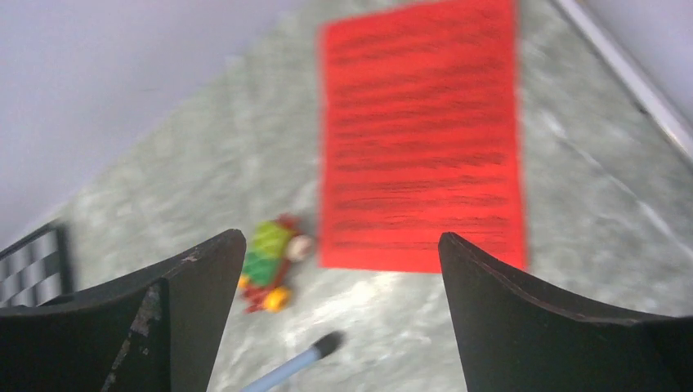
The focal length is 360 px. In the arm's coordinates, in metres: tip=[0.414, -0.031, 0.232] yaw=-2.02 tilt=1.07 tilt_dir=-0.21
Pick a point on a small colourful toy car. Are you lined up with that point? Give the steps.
Small colourful toy car: pixel (280, 247)
Spot straight below the gripper: (441, 244)
Offset right in the image ≈ -0.160 m
Offset up in the image ≈ -0.002 m
Image right, in the arm's axes = (cos(yaw), sin(yaw)) = (cos(-2.02), sin(-2.02)) = (-0.434, -0.901)
Image up, in the arm's axes = (-sin(yaw), cos(yaw)) = (0.901, -0.434)
Move = offset right * image right + offset up * image up = -0.160 * (-0.434, -0.901) + (-0.002) * (0.901, -0.434) = (0.068, 0.145) m
New position = tip + move = (0.414, -0.031) + (0.068, 0.145) = (0.482, 0.114) m
Distance to move = sqrt(0.068^2 + 0.145^2) = 0.160 m
Lined up (within 0.02 m)? 0.160 >= 0.02, so no
